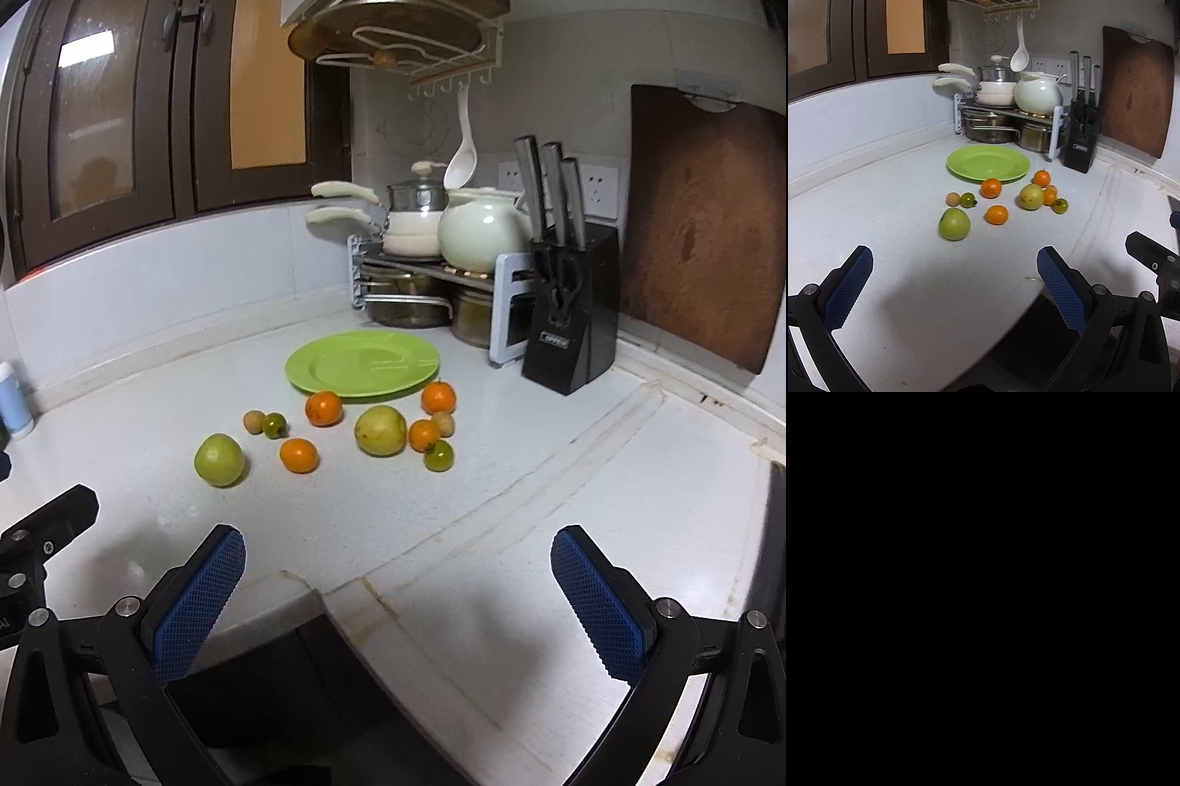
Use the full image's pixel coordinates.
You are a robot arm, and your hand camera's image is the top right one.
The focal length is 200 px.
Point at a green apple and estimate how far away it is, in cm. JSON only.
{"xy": [954, 223], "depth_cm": 28.9}
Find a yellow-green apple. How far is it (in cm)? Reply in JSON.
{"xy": [1032, 196], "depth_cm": 34.3}
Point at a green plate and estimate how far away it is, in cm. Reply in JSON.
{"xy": [987, 163], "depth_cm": 53.9}
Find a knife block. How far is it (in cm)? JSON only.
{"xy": [1081, 132], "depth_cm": 45.2}
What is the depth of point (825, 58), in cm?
41.0
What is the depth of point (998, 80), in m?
0.592
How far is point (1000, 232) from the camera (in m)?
0.321
